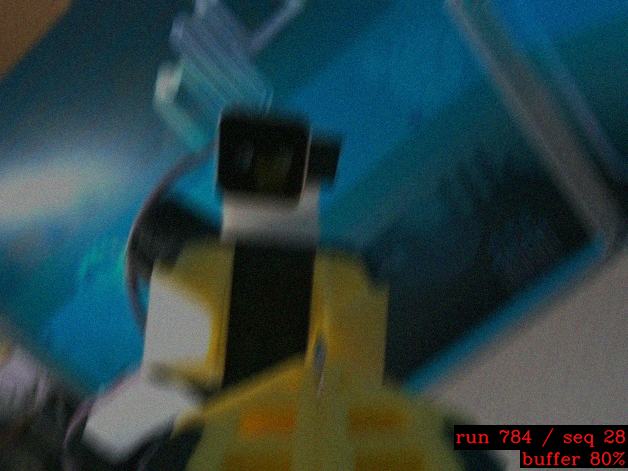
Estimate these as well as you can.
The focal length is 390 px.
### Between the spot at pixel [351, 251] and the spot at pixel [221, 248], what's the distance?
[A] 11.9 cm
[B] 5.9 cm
[B]

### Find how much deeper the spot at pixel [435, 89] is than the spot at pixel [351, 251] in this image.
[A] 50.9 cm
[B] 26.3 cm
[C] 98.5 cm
[A]

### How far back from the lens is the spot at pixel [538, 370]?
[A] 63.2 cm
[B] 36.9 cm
[A]

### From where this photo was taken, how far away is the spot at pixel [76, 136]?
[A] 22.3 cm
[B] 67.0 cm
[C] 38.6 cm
[B]

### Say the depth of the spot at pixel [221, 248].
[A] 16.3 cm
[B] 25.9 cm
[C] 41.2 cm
[A]

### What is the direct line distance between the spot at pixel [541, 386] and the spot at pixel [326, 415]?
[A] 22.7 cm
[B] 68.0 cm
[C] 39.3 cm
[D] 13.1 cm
[B]

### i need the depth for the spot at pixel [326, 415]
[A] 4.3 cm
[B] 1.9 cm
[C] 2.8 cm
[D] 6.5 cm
[D]

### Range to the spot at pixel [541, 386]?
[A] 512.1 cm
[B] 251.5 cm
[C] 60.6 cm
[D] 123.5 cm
[C]

